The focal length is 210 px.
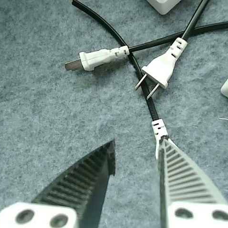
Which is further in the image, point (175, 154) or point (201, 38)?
point (201, 38)

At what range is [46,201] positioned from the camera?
0.273 feet

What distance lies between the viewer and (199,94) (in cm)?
16.6

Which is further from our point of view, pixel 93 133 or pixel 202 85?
pixel 93 133

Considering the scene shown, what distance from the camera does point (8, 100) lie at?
211 mm

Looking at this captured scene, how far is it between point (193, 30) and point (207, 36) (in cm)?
1.3

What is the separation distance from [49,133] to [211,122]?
138 millimetres

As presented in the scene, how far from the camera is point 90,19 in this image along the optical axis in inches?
7.57

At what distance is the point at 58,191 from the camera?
0.292 feet

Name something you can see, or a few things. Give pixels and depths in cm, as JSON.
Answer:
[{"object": "two-prong plug", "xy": [158, 71], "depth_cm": 16.3}]

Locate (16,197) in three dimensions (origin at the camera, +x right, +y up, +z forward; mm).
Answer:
(-90, -78, 203)

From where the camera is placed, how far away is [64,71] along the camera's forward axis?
0.647 feet

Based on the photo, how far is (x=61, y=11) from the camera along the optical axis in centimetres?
20.1

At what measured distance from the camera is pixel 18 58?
0.210m

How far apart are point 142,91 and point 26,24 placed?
0.428 feet

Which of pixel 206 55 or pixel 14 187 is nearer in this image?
pixel 206 55

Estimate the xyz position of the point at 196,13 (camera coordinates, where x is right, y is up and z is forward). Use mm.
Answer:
(64, 77, 164)

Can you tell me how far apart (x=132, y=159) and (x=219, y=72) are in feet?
0.319
